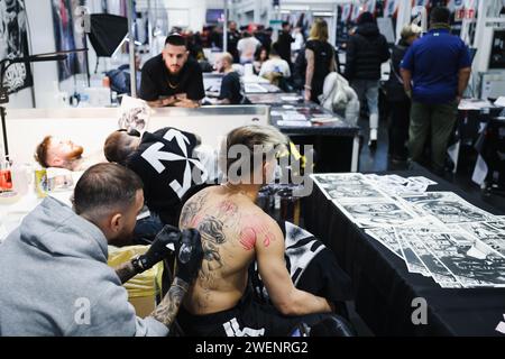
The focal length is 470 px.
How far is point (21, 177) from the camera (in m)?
2.36
